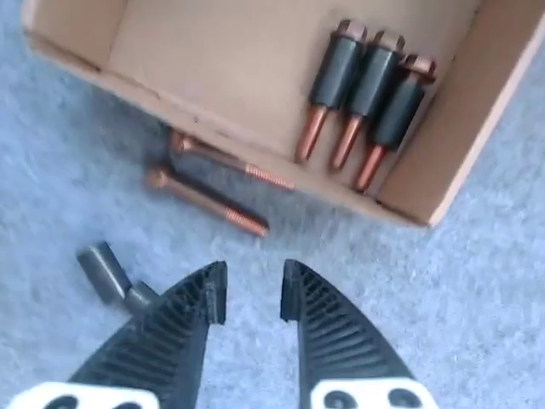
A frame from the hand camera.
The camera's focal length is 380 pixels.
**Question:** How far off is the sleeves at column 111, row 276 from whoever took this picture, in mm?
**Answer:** 223 millimetres

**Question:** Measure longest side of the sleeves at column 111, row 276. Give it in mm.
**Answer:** 37 millimetres

